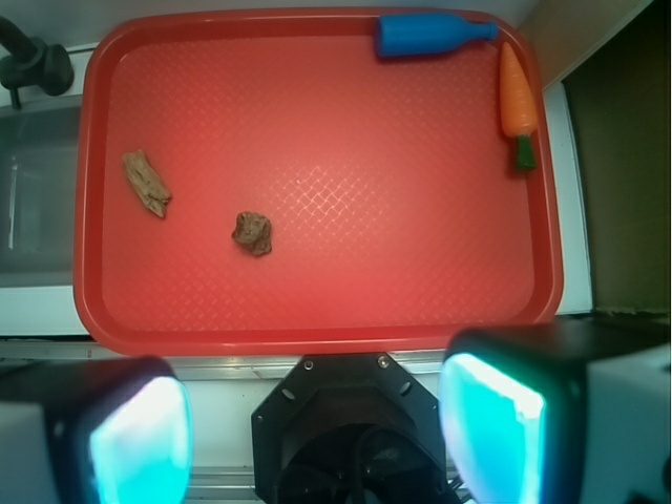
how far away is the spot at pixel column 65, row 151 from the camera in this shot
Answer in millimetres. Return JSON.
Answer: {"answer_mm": 301}
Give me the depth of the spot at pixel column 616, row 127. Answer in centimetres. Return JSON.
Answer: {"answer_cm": 26.2}
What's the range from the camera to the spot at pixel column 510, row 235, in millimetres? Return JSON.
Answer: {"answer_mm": 299}
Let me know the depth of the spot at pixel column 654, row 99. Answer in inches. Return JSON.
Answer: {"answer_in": 8.7}
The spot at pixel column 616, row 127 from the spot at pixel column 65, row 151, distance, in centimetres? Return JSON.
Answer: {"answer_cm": 48.0}
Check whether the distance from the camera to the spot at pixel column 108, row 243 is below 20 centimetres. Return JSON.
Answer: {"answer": false}
